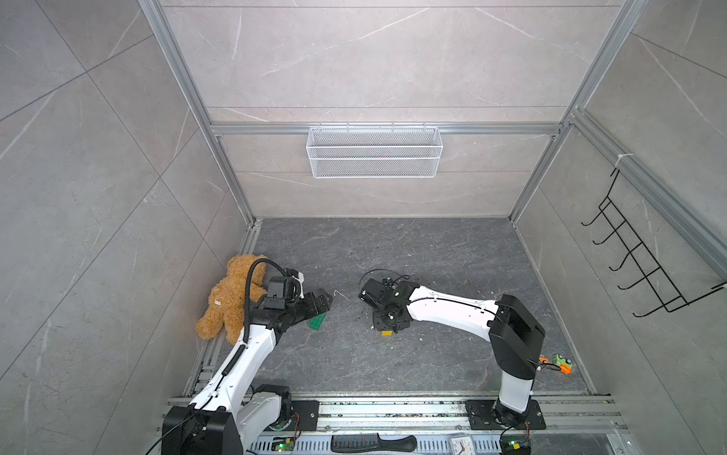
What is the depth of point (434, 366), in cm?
83.7
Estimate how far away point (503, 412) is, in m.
0.659
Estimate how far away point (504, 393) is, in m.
0.621
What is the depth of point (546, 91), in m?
0.863
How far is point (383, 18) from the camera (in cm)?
71.2
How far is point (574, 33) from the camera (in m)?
0.750
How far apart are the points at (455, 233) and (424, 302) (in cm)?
68.2
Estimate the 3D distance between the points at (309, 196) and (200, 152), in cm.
41.7
